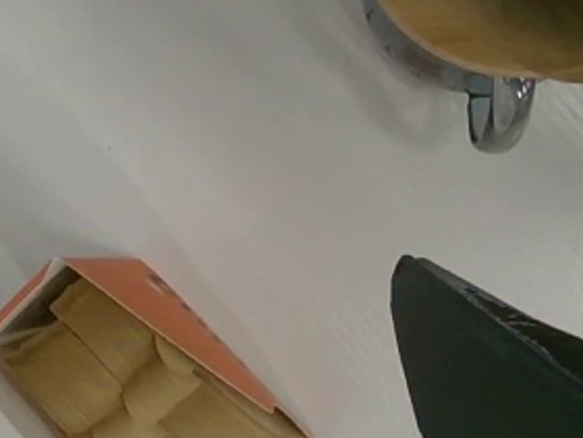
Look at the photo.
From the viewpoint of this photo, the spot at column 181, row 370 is 29 centimetres away.
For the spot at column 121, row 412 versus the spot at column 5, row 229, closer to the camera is the spot at column 121, row 412.
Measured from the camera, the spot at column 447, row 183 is 39 centimetres away.
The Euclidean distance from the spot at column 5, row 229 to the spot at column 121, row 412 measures 16 centimetres.
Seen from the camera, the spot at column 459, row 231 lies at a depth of 39 centimetres.
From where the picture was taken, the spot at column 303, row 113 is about 40 centimetres away.
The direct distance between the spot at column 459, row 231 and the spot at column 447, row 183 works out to 2 centimetres.
